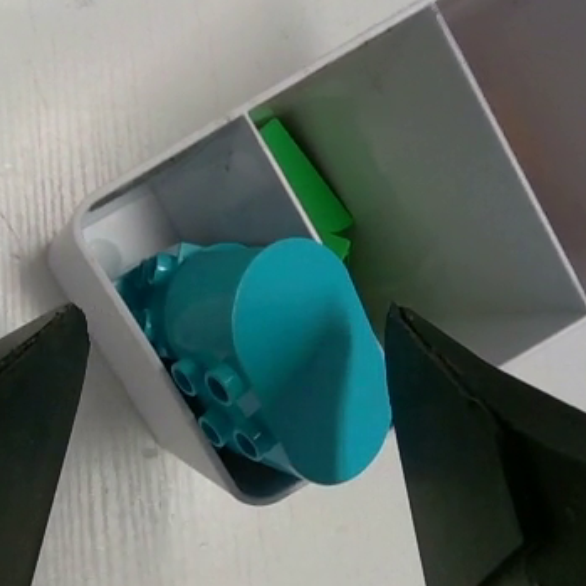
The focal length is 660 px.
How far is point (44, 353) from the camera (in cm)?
12.2
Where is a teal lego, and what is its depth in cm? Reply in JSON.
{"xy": [259, 331], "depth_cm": 14.8}
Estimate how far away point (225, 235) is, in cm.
20.9
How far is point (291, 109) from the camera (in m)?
0.230
